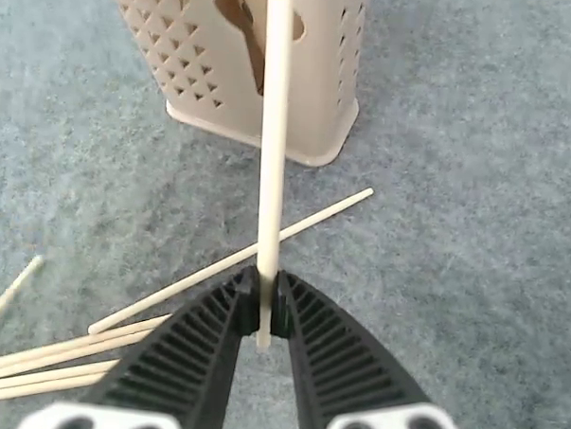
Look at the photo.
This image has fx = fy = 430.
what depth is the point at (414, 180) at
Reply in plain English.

I'd estimate 27.8 centimetres.

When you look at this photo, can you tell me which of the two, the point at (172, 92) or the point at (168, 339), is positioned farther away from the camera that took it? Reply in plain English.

Farther: the point at (172, 92)

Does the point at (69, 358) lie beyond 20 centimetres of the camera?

Yes.

